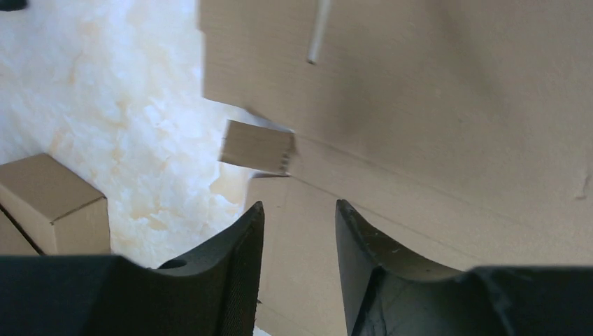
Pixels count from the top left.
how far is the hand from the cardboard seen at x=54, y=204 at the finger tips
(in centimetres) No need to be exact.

27 cm

